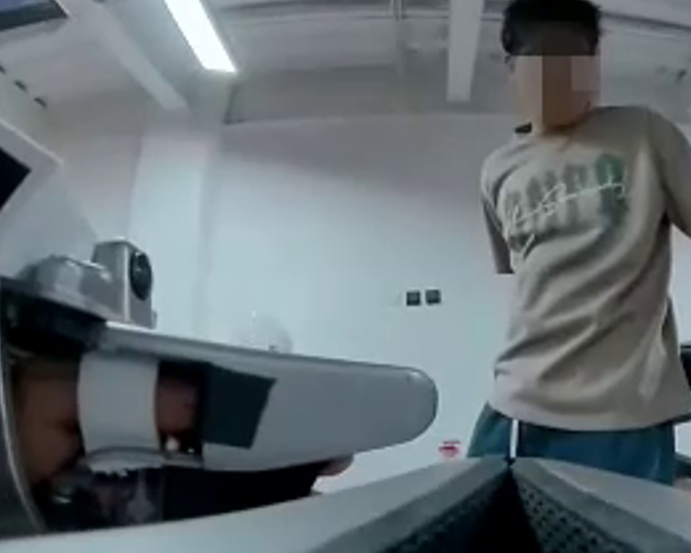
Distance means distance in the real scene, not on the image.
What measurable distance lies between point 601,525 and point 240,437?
86 mm

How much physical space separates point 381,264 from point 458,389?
852 mm

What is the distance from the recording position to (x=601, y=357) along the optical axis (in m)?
0.54

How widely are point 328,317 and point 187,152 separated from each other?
4.956 feet

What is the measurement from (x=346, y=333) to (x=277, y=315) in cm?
43.7

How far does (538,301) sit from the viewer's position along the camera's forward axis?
25.22 inches

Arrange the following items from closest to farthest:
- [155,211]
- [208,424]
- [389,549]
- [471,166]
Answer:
1. [389,549]
2. [208,424]
3. [471,166]
4. [155,211]

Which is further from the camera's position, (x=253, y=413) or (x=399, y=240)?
(x=399, y=240)

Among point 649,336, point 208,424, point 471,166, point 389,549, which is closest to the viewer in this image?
point 389,549

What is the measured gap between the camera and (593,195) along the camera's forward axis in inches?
23.26

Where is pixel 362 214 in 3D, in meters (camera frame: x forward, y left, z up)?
(2.470, -0.095, 0.374)

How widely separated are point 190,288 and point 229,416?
9.040 ft

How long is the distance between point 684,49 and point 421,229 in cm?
211.9

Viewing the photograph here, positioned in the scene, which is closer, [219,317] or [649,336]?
[649,336]

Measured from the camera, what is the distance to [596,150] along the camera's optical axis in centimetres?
60.1

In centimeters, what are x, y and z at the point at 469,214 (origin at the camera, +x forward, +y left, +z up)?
(229.3, -71.0, 37.6)

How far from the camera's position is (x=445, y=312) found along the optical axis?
2.26 metres

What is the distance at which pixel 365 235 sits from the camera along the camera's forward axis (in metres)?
2.45

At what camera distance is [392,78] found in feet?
8.32

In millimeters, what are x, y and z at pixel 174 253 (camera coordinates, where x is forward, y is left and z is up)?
(2750, 1114, 140)

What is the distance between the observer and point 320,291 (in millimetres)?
2478

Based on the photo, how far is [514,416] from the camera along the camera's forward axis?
63.0 cm

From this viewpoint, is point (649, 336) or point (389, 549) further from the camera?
point (649, 336)
